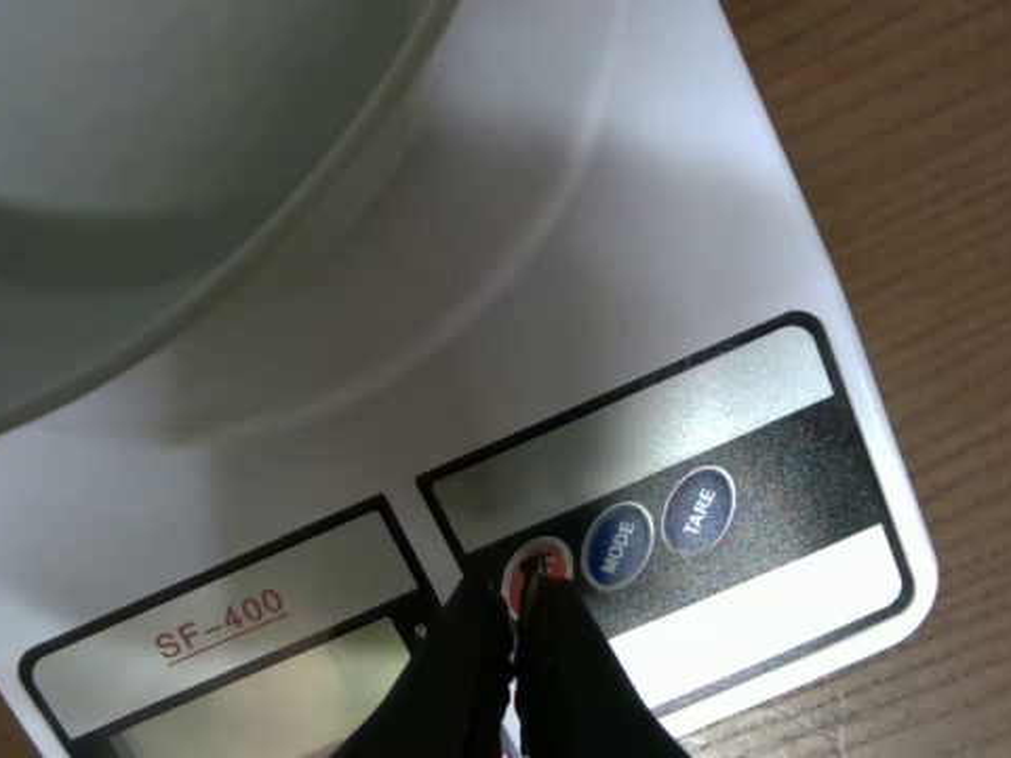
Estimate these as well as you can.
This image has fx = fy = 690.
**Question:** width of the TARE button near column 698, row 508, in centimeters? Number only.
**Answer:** 1.1

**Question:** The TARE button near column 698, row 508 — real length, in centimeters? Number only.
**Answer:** 1.5

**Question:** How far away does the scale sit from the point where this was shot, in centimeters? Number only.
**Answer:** 10.7

